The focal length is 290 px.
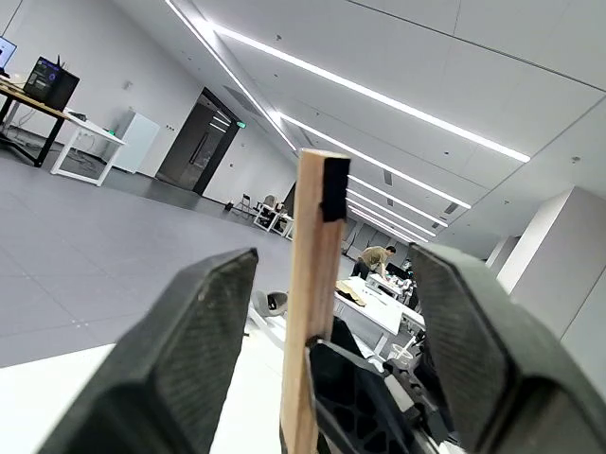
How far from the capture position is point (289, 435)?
14.7cm

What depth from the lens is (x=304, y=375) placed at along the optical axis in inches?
5.28

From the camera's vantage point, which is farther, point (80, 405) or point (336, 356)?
point (336, 356)

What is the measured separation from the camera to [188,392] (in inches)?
2.32

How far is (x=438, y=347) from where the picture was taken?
0.254 feet

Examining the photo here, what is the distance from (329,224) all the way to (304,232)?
0.036 feet

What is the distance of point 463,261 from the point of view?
7.2cm

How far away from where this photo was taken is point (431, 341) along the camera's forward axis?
0.273ft

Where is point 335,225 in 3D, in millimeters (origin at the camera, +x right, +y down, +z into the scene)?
(6, -7, 115)

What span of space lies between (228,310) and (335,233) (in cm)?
5.5

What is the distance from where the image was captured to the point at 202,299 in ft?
0.211

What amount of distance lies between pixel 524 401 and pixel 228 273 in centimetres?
7.0

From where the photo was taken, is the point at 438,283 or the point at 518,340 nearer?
the point at 518,340

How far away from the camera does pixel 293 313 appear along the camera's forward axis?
133 mm

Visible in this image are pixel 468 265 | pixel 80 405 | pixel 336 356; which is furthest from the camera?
pixel 336 356

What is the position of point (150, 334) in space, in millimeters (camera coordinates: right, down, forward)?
(-32, 17, 54)

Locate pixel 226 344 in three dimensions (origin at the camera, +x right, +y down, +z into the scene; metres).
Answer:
(-0.025, 0.028, 0.077)

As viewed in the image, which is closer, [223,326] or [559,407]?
[559,407]

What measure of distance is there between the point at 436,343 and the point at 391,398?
0.281ft

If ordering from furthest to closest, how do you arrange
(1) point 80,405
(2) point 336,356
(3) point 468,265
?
(2) point 336,356 → (3) point 468,265 → (1) point 80,405

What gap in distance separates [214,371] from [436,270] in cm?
6.2

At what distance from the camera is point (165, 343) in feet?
0.172
